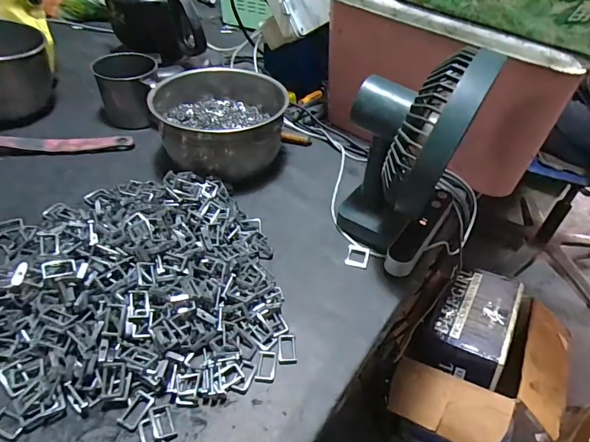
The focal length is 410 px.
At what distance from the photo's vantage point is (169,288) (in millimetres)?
369

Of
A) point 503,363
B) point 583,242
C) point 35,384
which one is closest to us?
point 35,384

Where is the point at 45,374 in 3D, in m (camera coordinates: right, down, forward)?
(-0.188, 0.116, 0.323)

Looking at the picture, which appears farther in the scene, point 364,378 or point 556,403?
point 364,378

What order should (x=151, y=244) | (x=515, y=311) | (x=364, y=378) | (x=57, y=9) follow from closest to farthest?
(x=151, y=244)
(x=515, y=311)
(x=57, y=9)
(x=364, y=378)

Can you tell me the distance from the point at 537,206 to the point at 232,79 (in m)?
1.41

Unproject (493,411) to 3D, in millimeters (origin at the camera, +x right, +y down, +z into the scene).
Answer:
(327, 314, 655)

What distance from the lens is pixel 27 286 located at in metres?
0.38

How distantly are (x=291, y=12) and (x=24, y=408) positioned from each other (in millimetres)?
536

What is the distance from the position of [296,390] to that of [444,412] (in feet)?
1.47

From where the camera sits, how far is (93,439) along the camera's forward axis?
307mm

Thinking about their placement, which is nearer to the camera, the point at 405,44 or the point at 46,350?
the point at 46,350

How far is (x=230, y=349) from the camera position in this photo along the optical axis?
13.96 inches

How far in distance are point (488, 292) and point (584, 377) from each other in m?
0.67

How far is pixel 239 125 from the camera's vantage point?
49.9cm

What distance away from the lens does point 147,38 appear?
0.64m

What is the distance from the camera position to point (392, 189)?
1.192ft

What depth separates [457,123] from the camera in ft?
1.01

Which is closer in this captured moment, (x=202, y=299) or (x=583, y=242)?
(x=202, y=299)

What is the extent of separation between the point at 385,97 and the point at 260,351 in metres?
0.26

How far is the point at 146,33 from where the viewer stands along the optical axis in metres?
0.64

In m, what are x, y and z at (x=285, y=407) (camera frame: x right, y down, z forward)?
(-0.007, 0.151, 0.331)

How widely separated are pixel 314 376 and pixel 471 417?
1.494 feet
